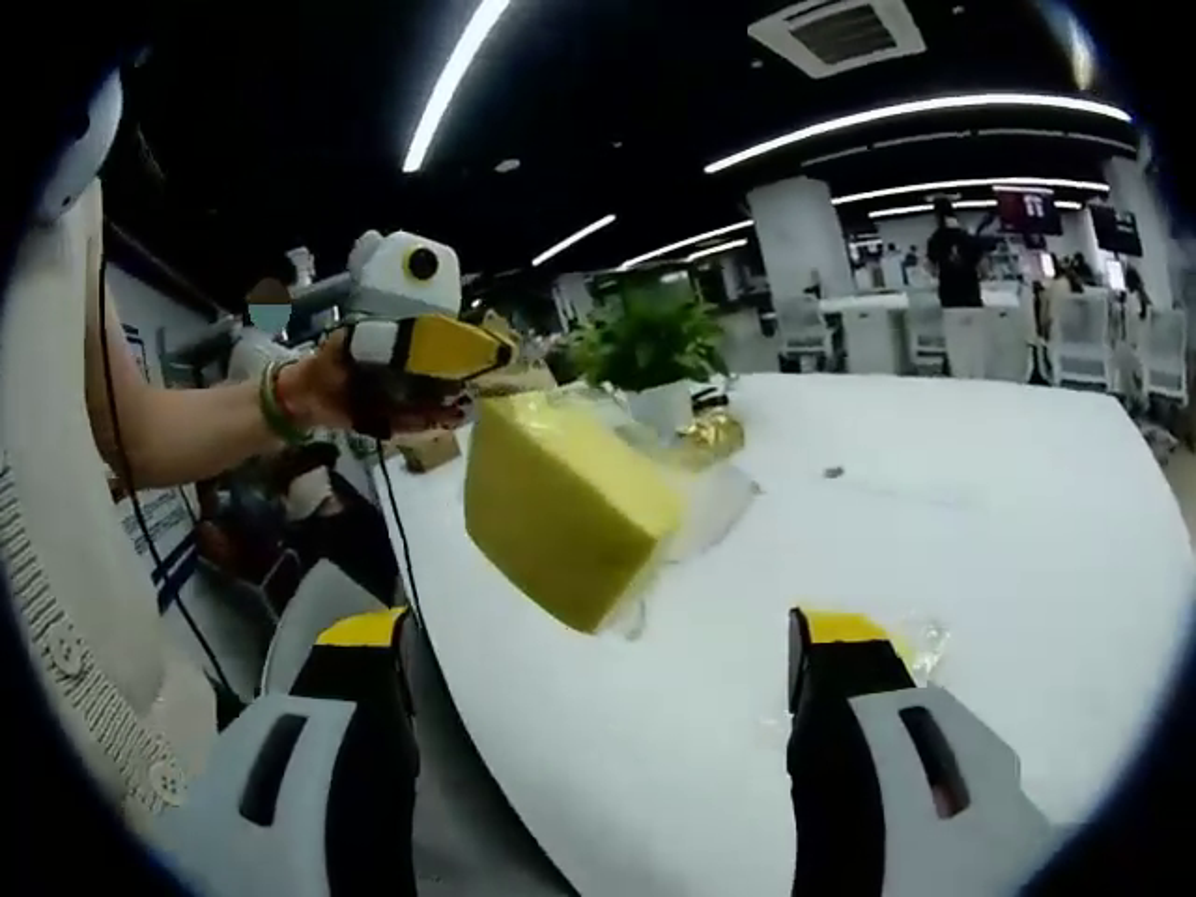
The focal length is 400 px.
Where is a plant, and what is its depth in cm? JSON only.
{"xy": [658, 341], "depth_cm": 81.8}
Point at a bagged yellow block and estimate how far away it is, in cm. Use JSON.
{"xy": [570, 512], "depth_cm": 12.9}
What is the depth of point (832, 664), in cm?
7.0
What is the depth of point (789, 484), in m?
0.562
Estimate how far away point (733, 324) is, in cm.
475.4
